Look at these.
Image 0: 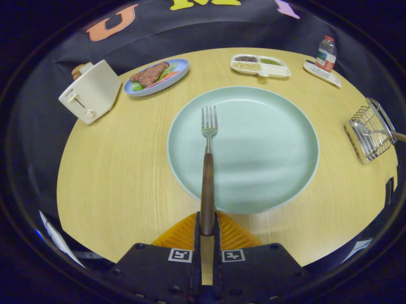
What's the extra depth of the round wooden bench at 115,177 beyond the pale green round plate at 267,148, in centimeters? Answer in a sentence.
In this image, the round wooden bench at 115,177 is behind the pale green round plate at 267,148 by roughly 3 cm.

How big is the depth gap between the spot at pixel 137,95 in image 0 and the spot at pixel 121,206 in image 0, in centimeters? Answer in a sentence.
The additional distance from the camera to the spot at pixel 137,95 in image 0, beyond the spot at pixel 121,206 in image 0, is 11 cm.

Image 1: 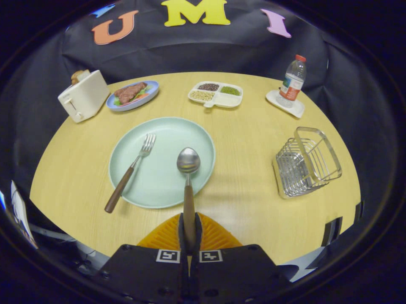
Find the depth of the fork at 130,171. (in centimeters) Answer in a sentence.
The camera depth at the fork at 130,171 is 21 cm.

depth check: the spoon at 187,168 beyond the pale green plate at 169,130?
No.

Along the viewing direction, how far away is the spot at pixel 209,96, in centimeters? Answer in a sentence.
The spot at pixel 209,96 sits 38 cm from the camera.

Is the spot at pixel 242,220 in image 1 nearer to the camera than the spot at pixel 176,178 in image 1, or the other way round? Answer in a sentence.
Of the spot at pixel 176,178 in image 1 and the spot at pixel 242,220 in image 1, the lower depth value goes to the spot at pixel 242,220 in image 1.

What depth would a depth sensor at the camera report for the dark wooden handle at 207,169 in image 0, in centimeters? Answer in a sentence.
The depth of the dark wooden handle at 207,169 in image 0 is 15 cm.

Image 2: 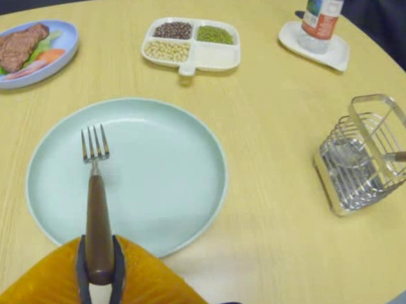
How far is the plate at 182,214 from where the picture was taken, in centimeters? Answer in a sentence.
The distance from the camera to the plate at 182,214 is 27 cm.

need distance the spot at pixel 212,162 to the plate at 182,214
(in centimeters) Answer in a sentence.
The distance of the spot at pixel 212,162 from the plate at 182,214 is about 7 cm.

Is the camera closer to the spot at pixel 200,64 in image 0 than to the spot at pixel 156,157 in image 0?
No.

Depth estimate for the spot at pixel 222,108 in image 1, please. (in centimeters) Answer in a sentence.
The spot at pixel 222,108 in image 1 lies at roughly 37 cm from the camera.

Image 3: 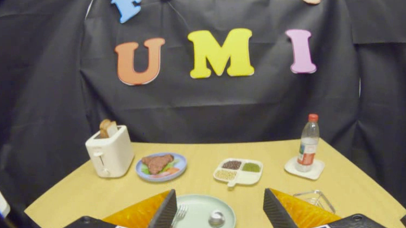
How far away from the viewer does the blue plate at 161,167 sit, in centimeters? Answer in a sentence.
Measured from the camera, the blue plate at 161,167 is 63 cm away.

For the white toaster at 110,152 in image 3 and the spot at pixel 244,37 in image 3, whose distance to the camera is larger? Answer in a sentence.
In terms of distance to the camera, between the white toaster at 110,152 in image 3 and the spot at pixel 244,37 in image 3 the larger belongs to the spot at pixel 244,37 in image 3.

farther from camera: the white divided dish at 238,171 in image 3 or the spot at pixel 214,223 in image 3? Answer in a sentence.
When the white divided dish at 238,171 in image 3 and the spot at pixel 214,223 in image 3 are compared by camera distance, the farther is the white divided dish at 238,171 in image 3.

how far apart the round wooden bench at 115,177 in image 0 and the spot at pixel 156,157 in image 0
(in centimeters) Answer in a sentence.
In the real scene, the round wooden bench at 115,177 in image 0 and the spot at pixel 156,157 in image 0 are separated by 9 cm, point to point.

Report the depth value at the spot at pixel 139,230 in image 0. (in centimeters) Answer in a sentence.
Relative to the camera, the spot at pixel 139,230 in image 0 sits at a depth of 15 cm.

